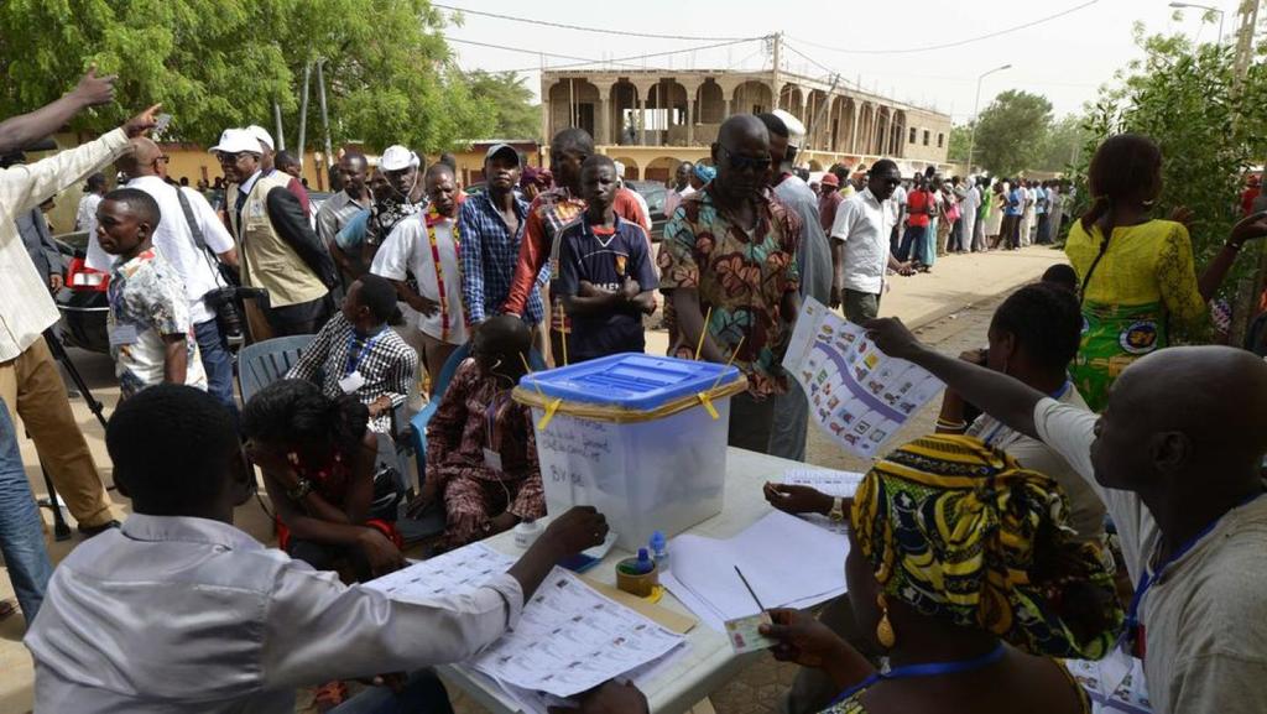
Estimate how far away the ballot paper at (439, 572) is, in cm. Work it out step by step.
Opposite edges: (364, 584), (514, 559)
Real size ≈ 35.3 cm
Size in pixels = sqrt((514 - 364)^2 + (584 - 559)^2) = 152 px
Focal length ≈ 740 px
Distance = focal length * real size / size in pixels = 740 * 35.3 / 152 = 171.9 cm
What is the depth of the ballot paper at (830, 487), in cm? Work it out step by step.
Opposite edges: (784, 473), (853, 495)
Real size ≈ 21.1 cm
Size in pixels = sqrt((853 - 784)^2 + (495 - 473)^2) = 72 px
Distance = focal length * real size / size in pixels = 740 * 21.1 / 72 = 216.9 cm
